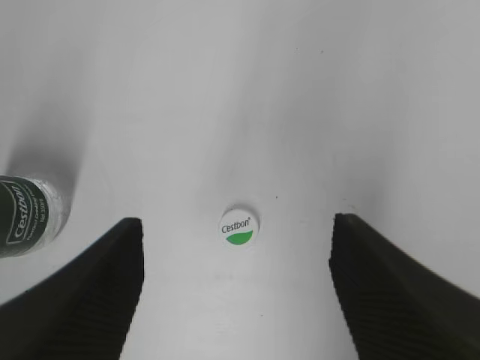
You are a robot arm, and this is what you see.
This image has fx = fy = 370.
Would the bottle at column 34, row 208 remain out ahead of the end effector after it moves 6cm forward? Yes.
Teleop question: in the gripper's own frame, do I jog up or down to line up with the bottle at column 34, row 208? Down.
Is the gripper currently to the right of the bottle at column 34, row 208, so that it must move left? Yes.
